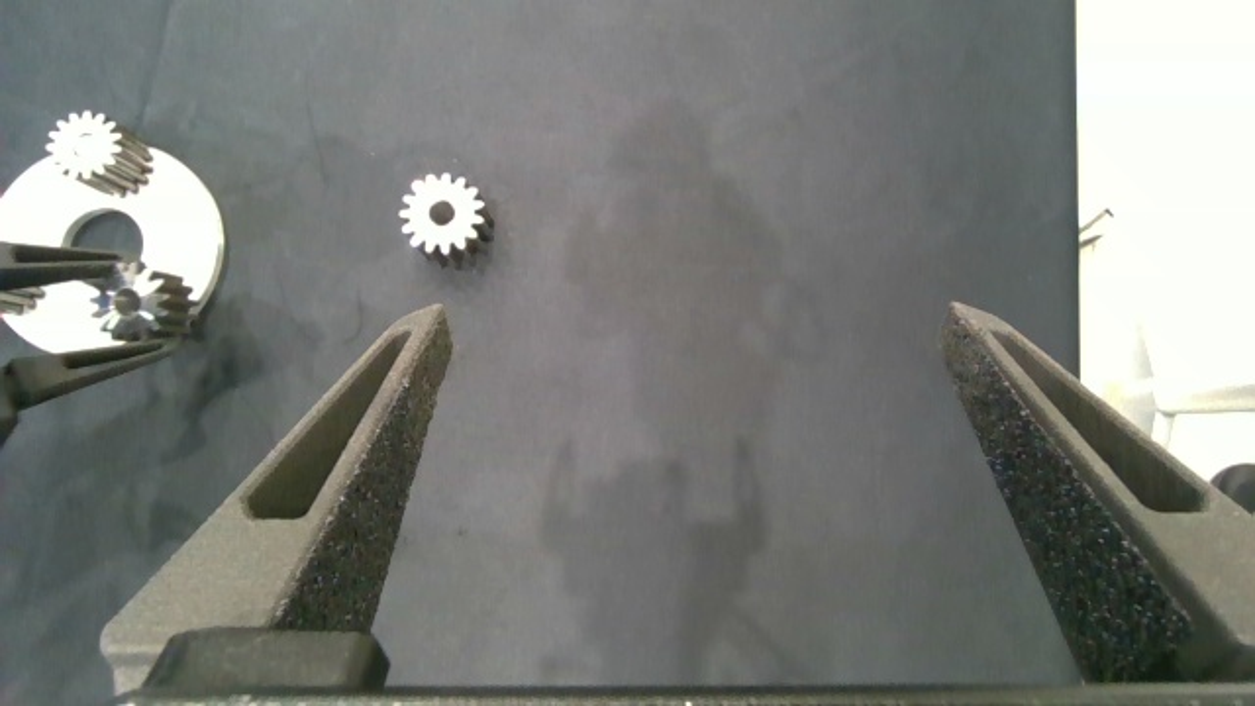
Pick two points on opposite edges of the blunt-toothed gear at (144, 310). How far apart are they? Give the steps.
True size ≈ 4.0 cm
Edges: (144, 267), (144, 340)
Apparent size = 340 - 267 = 73 px
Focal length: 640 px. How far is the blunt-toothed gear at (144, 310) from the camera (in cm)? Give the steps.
Depth = focal length × true size / apparent size = 640 × 4.0 / 73 = 35.1 cm
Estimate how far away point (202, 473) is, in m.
0.38
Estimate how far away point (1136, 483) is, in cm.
8.6
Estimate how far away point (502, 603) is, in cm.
37.5
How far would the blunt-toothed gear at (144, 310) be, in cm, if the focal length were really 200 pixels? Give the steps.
Depth = focal length × true size / apparent size = 200 × 4.0 / 73 = 11.0 cm
